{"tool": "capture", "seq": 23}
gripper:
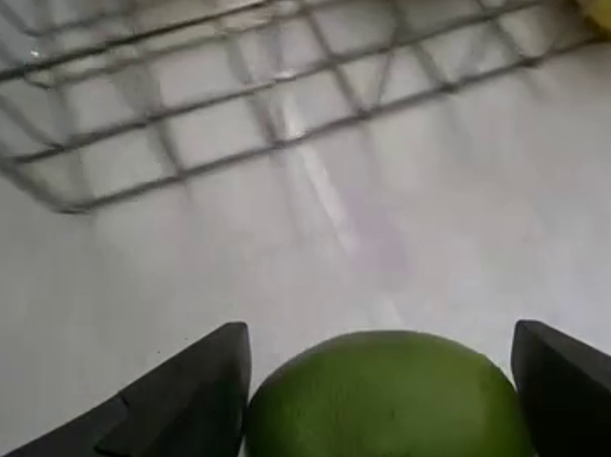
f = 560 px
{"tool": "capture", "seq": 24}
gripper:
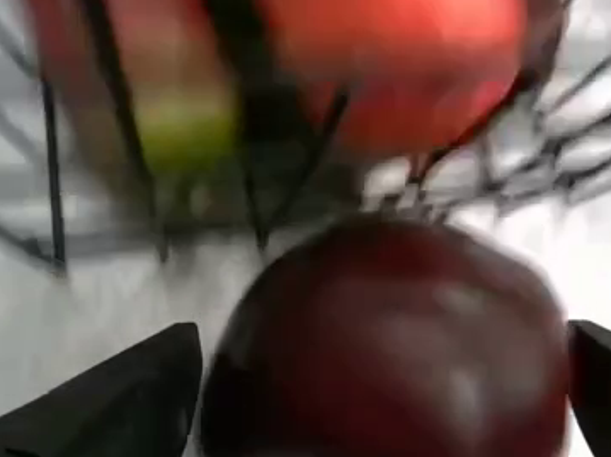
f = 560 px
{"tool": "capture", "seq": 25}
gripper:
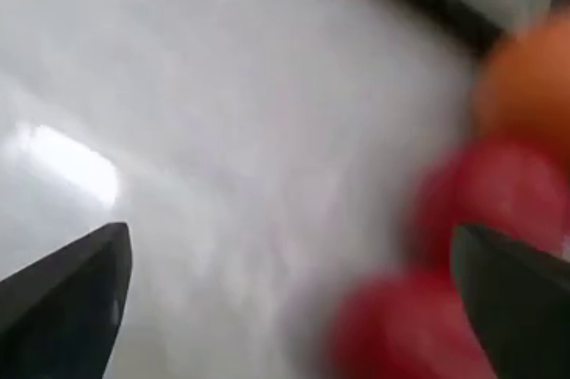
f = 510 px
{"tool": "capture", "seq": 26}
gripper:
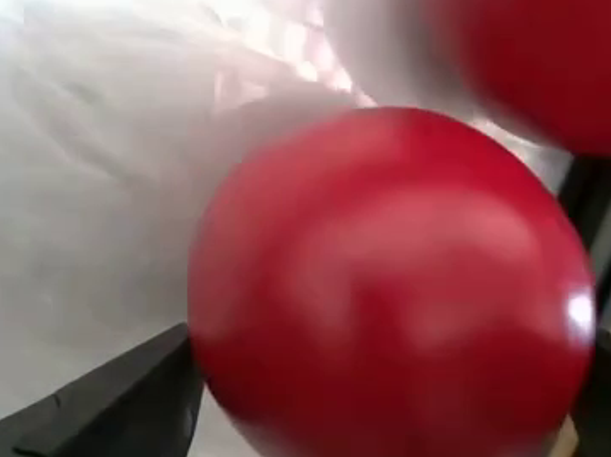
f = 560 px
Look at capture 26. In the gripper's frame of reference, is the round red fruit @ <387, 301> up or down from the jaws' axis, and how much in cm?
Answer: 2.4 up
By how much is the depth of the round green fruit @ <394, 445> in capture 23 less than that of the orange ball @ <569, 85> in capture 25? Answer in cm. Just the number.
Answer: 13.9
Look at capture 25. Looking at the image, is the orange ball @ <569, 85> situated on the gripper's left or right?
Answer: right
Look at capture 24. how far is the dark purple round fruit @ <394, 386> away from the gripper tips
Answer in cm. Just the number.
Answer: 2.4
